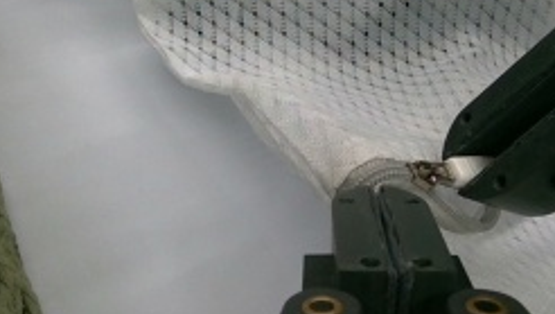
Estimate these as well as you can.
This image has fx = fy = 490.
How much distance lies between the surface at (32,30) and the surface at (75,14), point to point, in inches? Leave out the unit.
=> 0.9
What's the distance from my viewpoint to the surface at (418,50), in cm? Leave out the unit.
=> 22.2
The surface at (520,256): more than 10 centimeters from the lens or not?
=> Yep.
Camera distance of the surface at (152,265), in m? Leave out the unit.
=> 0.168
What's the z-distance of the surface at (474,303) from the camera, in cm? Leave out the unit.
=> 6.6
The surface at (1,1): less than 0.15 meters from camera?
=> Nope.
